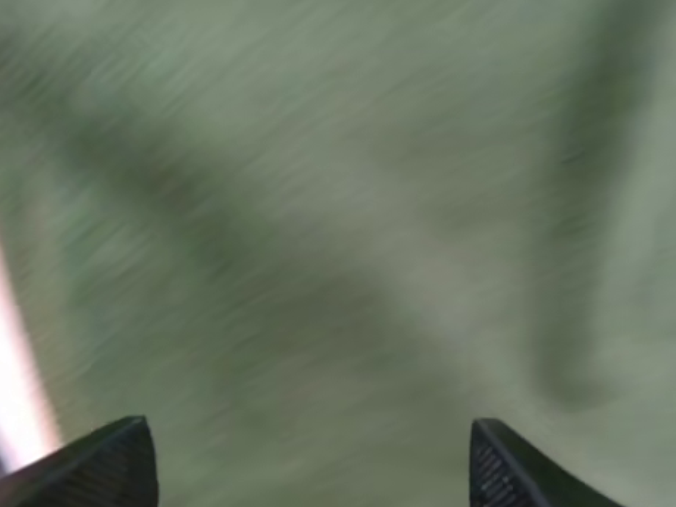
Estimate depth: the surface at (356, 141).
15.2cm
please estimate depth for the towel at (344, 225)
15.4cm
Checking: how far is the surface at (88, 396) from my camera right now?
15.9cm
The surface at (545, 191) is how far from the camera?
15.6cm
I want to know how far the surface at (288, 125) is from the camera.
15.1cm
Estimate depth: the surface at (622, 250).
15.9cm
